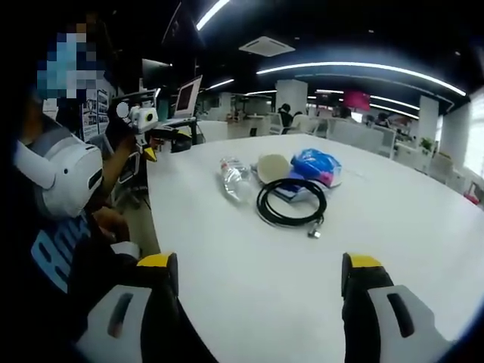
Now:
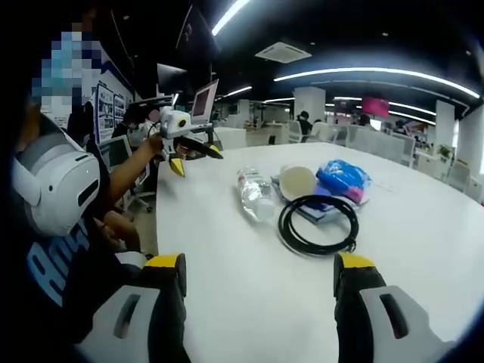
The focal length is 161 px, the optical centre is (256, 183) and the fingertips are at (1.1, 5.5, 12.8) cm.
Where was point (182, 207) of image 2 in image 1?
[172, 192]
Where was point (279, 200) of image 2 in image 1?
[257, 184]
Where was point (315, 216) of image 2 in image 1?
[288, 196]
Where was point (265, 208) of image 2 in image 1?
[245, 190]
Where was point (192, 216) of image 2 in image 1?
[182, 199]
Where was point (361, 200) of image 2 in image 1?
[331, 183]
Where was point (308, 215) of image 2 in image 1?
[282, 195]
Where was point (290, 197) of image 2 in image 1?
[266, 181]
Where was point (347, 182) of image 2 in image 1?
[318, 168]
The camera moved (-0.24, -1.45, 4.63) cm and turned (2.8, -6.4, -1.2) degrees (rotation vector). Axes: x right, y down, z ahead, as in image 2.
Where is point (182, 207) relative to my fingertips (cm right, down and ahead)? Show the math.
Same point in image 1: (172, 192)
Lens distortion: too large to triangulate
Depth by eye ≈ 30.8 cm
Right of the camera ≈ -15.4 cm
Down from the camera ≈ 5.0 cm
Offset = (right, down, depth) − fingertips = (-15.4, 5.0, 30.8) − (1.1, 5.5, 12.8) = (-16.5, -0.5, 18.0) cm
Between the fingers? no
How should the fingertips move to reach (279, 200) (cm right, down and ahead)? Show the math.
Same point in image 1: (257, 184)
Lens distortion: small
Without the rotation = (257, 184) rotated by (-2.8, 6.4, 1.2) degrees = (275, 192)
Shift in y = 192 − 200 = -8 px, too small to triangulate
Depth by eye ≈ 33.8 cm
Right of the camera = (x − centre x) × depth ÷ focal length = (279 − 256) × 33.8 ÷ 161 = 4.8 cm
Down from the camera = (y − centre y) × depth ÷ focal length = (200 − 183) × 33.8 ÷ 161 = 3.6 cm
Offset = (right, down, depth) − fingertips = (4.8, 3.6, 33.8) − (1.1, 5.5, 12.8) = (3.7, -1.9, 21.0) cm
Between the fingers? no
